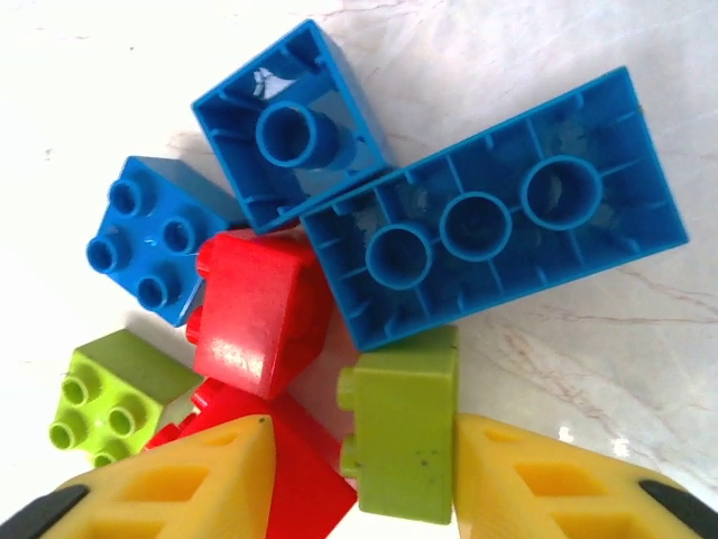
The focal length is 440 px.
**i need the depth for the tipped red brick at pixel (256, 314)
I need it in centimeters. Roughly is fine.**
9 centimeters

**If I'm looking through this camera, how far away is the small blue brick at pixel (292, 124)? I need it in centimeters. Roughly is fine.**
10 centimeters

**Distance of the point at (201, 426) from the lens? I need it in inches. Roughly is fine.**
4 inches

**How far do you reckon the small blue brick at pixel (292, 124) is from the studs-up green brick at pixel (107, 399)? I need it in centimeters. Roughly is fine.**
9 centimeters

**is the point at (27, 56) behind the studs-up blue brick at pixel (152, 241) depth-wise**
Yes

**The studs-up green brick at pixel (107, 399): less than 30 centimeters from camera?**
Yes

